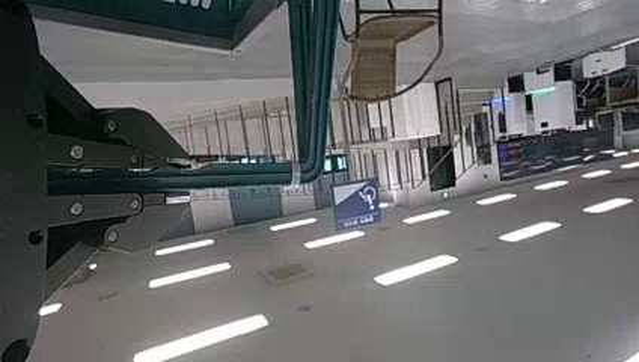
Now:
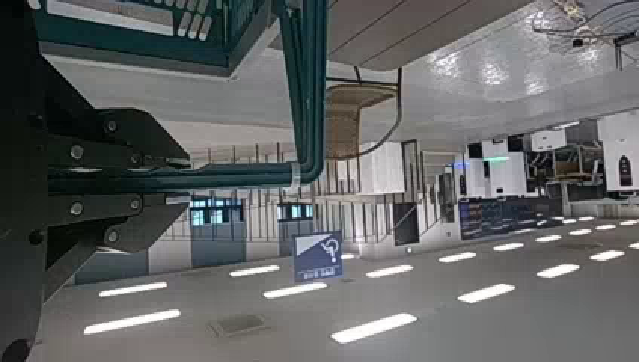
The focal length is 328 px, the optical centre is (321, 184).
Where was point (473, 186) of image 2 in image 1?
[514, 123]
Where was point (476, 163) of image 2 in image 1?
[518, 98]
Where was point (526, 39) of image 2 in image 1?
out of view
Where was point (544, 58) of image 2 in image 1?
out of view
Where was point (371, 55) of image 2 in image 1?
out of view
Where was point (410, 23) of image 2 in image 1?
out of view
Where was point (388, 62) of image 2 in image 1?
out of view
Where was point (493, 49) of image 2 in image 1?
out of view
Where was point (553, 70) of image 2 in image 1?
out of view
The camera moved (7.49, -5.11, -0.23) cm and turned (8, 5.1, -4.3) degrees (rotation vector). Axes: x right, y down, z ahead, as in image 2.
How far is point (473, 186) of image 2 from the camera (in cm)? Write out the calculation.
Match in image 1: (514, 123)
Lens distortion: small
With the camera's turn undone = (514, 123) rotated by (-8, -5.1, 4.3) degrees = (477, 184)
Disparity in x = 477 − 473 = 4 px, too small to triangulate
Depth by eye ≈ 607.2 cm
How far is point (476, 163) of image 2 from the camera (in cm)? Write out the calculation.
Match in image 1: (518, 98)
Lens distortion: small
With the camera's turn undone = (518, 98) rotated by (-8, -5.1, 4.3) degrees = (480, 161)
Disparity in x = 480 − 476 = 4 px, too small to triangulate
Depth by eye ≈ 598.2 cm
